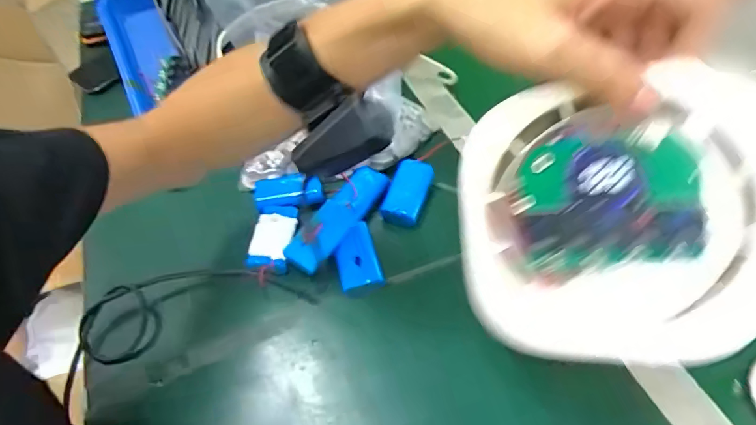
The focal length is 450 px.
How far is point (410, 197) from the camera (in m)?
0.45
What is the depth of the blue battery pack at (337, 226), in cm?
42.9
